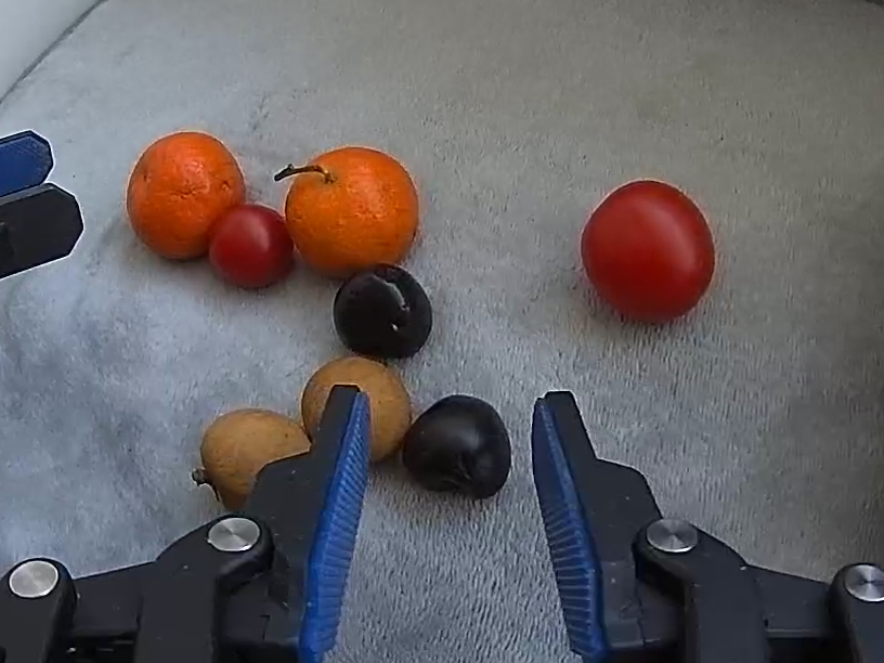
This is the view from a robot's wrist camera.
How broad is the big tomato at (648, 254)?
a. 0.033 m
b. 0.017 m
a. 0.033 m
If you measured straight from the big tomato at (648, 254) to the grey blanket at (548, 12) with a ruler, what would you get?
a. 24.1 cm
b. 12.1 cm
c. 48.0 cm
b. 12.1 cm
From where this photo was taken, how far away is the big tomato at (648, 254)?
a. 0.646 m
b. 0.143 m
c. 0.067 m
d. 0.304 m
b. 0.143 m
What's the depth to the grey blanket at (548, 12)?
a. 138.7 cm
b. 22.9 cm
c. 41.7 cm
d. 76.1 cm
b. 22.9 cm
